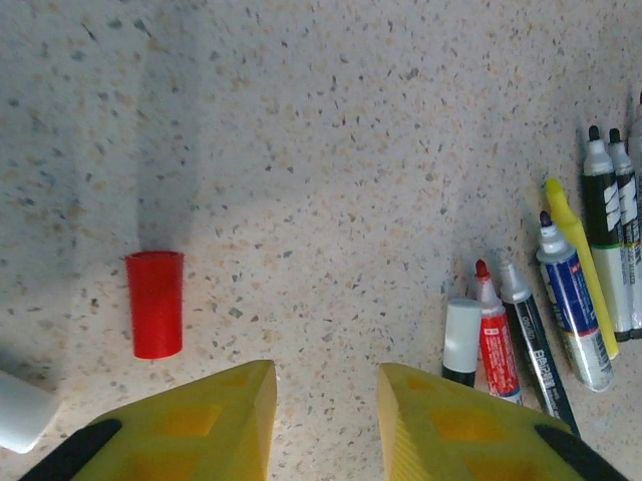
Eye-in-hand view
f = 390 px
Is a rightward move in the image the correct choice for getting from the red cap located at x=154, y=304 to the loose white cap located at x=20, y=411?
Answer: no
Would the loose white cap located at x=20, y=411 have to shift left in the image to move horizontally toward the red cap located at x=154, y=304?
Answer: no
